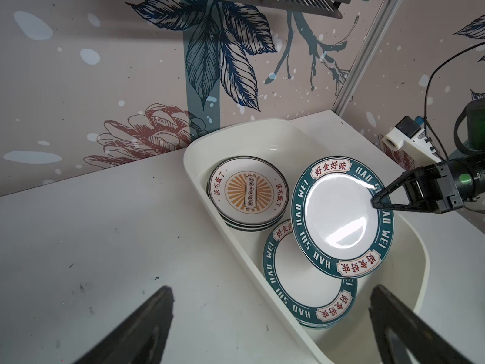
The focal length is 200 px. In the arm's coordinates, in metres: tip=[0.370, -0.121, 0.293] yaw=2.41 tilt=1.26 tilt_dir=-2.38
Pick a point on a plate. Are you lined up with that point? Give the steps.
Plate: at (344, 231)
Spot straight below the gripper: below the picture
Error right in the picture: about 0.162 m
Error up in the picture: about 0.146 m
Picture right, in the arm's axes = (cos(yaw), sin(yaw)) = (cos(2.41), sin(2.41)) = (-0.744, 0.668)
Picture up, in the arm's axes = (-sin(yaw), cos(yaw)) = (-0.668, -0.744)
Move = error right * picture right + error up * picture up = 0.162 * (-0.744, 0.668) + 0.146 * (-0.668, -0.744) = (-0.218, 0.000) m
New position = tip + move = (0.370, -0.121) + (-0.218, 0.000) = (0.152, -0.121) m
Distance to move = sqrt((-0.218)^2 + 0.000^2) = 0.218 m
Lined up (within 0.02 m)? 0.218 >= 0.02, so no
